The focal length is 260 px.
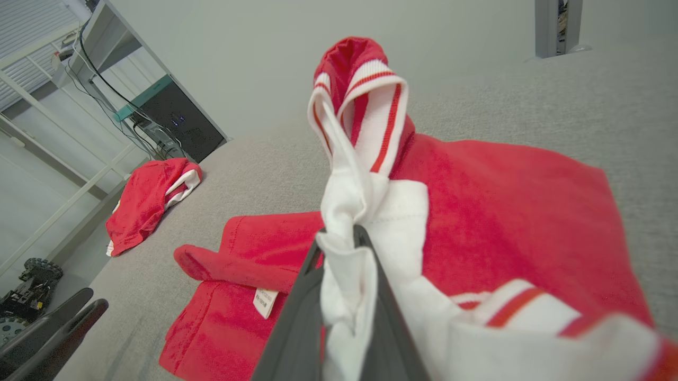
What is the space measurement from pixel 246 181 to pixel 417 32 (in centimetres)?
45.0

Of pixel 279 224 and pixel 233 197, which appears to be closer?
pixel 279 224

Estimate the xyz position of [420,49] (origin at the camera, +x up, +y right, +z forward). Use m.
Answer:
(0.326, 0.169, 0.528)

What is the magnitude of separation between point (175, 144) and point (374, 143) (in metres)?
1.713

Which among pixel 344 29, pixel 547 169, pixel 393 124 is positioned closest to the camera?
pixel 393 124

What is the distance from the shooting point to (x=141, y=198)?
40.6 centimetres

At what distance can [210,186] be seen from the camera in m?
0.387

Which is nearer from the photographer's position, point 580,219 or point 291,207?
point 580,219

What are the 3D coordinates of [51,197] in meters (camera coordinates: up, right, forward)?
(0.095, -2.406, 2.103)

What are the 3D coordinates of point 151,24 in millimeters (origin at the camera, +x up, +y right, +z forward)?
(526, -529, 721)

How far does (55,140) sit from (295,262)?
308.7 centimetres

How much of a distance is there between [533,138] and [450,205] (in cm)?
8.3

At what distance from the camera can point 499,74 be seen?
0.814 feet

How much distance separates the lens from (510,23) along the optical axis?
442 mm

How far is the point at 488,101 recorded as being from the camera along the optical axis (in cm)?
21.9

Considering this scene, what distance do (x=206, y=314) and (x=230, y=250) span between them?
0.050 metres

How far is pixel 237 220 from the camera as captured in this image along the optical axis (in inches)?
9.00

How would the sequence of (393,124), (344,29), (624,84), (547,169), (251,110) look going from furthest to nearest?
(251,110) → (344,29) → (624,84) → (547,169) → (393,124)

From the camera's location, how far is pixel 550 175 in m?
0.132

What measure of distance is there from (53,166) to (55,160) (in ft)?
0.188

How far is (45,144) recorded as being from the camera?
204.8cm

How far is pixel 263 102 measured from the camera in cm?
80.4

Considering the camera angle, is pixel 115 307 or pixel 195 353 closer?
pixel 195 353
